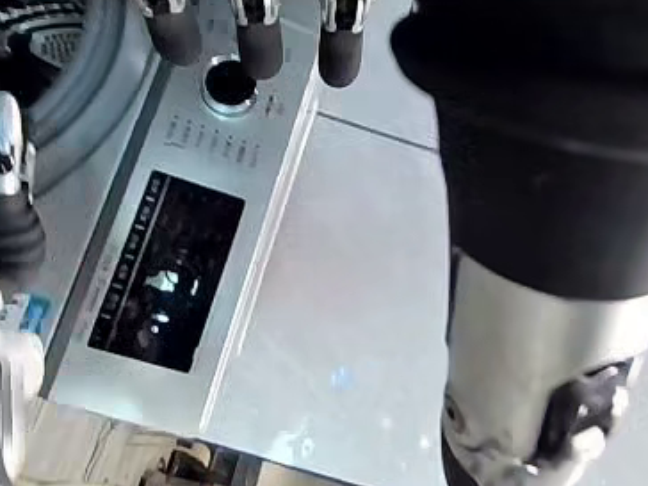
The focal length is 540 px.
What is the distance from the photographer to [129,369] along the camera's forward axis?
0.440 meters

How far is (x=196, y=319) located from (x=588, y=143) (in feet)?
1.387

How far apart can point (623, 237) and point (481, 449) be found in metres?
0.063

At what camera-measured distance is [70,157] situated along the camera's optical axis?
1.480ft

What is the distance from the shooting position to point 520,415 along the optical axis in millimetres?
103

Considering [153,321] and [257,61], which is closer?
[257,61]

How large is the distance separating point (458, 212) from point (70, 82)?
1.543ft

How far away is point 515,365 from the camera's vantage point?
0.313ft

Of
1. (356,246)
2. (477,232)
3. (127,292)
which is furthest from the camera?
(356,246)

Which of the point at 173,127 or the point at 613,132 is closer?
the point at 613,132

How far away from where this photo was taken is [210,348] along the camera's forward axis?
45.2 centimetres

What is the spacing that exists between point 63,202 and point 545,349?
44.0 cm

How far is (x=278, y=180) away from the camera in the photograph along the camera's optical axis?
483 millimetres

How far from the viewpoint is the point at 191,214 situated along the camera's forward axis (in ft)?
1.508

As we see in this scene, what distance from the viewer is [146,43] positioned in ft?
1.553

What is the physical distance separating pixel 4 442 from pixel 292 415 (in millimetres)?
368

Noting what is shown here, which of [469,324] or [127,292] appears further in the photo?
[127,292]

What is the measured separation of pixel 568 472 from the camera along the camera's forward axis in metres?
0.120

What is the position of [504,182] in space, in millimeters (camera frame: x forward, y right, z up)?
(70, 24, 8)

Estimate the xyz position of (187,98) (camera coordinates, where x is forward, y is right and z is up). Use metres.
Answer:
(0.471, -0.123, 0.129)

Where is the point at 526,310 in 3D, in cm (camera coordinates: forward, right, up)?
(8.5, 3.2, -1.0)

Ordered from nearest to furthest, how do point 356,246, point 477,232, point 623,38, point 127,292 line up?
point 623,38 → point 477,232 → point 127,292 → point 356,246
